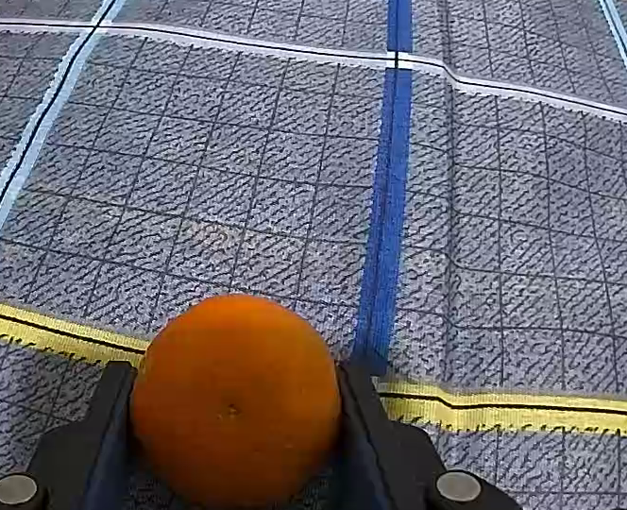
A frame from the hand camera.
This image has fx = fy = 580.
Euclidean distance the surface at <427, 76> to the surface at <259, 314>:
11.6 centimetres.
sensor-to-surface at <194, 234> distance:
14.6 centimetres.
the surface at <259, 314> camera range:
10.4 centimetres.
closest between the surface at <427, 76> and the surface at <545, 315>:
The surface at <545, 315>.
